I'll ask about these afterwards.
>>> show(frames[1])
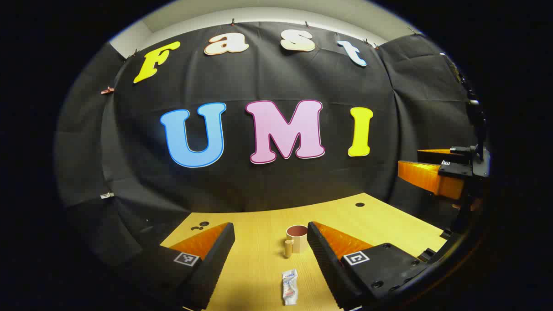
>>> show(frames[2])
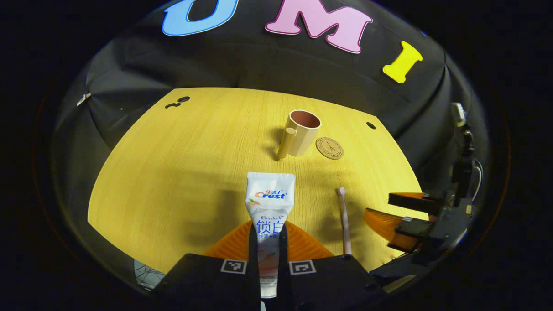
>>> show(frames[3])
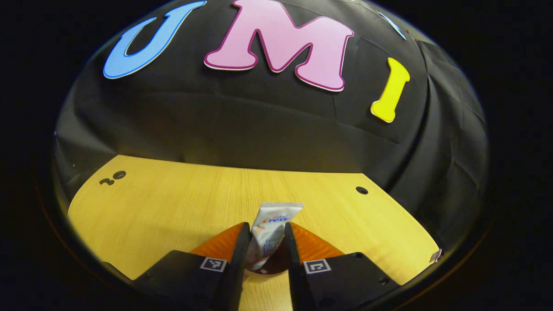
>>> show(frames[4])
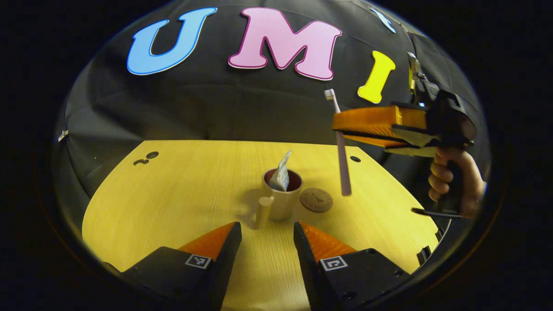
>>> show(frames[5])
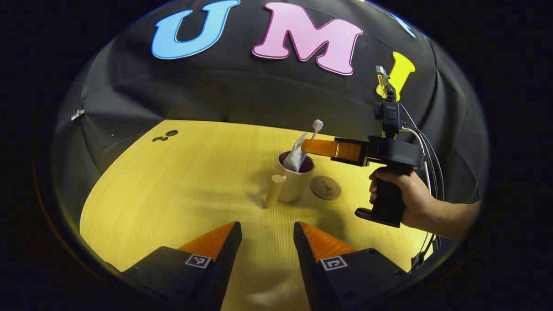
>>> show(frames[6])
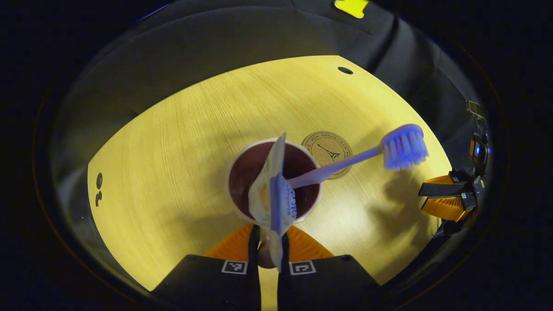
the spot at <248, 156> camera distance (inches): 5
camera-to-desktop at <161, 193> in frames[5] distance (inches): 10
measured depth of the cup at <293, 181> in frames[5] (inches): 10
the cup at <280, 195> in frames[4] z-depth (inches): 9
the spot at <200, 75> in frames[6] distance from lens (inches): 10
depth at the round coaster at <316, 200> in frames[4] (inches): 14
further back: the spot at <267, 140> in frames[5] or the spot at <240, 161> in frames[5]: spot at <267, 140> in frames[5]
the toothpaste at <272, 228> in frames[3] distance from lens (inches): 5
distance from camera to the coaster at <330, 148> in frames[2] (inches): 16
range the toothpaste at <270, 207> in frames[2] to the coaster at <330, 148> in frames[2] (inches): 13
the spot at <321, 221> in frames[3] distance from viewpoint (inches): 12
